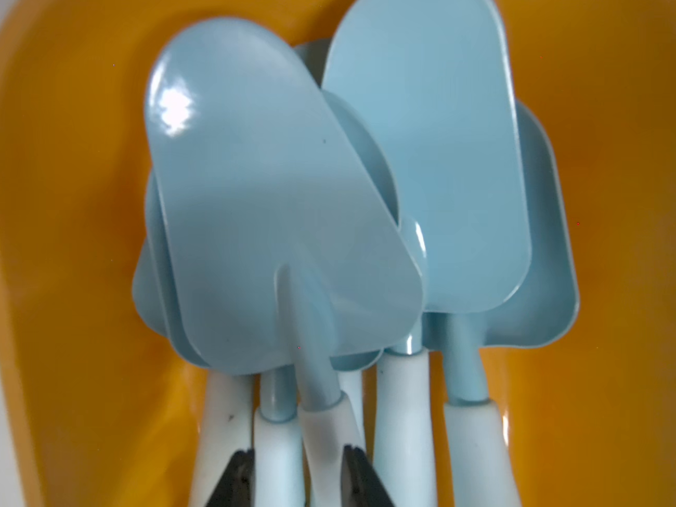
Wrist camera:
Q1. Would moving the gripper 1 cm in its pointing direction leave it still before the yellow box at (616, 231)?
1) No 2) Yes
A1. 2) Yes

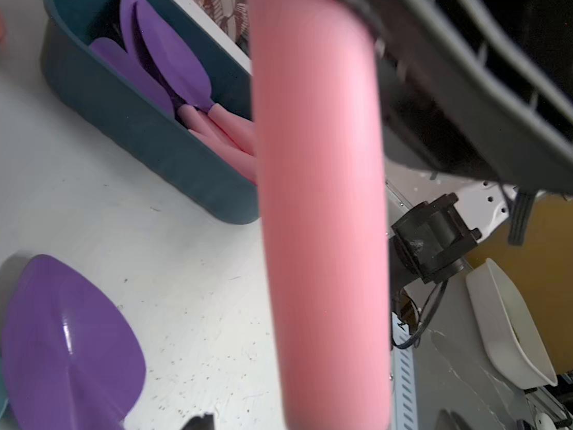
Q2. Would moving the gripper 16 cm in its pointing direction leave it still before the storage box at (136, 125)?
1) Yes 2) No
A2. 1) Yes

